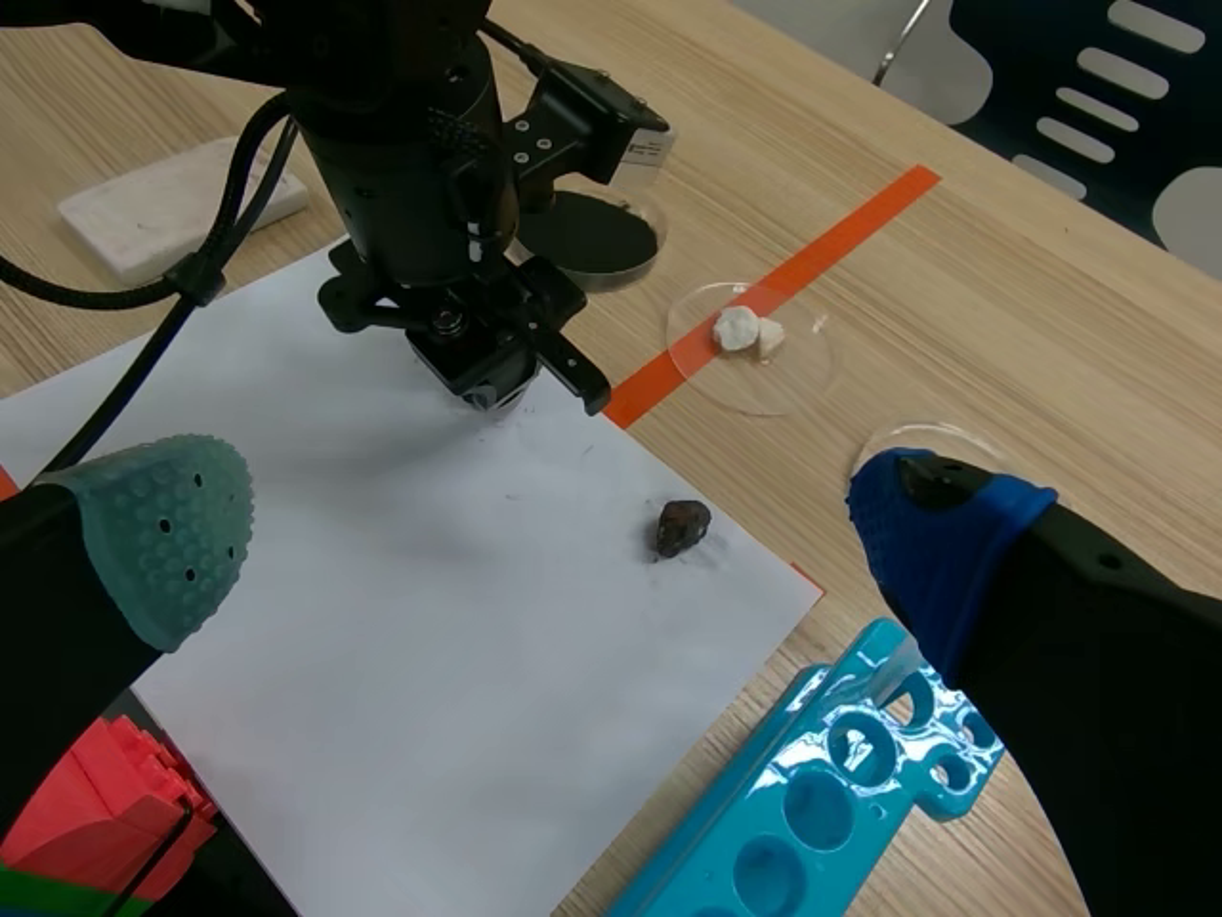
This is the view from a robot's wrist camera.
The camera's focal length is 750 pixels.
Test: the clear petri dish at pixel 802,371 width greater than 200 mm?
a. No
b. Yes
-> a
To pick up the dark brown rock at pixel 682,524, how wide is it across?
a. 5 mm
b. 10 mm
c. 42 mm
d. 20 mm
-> d
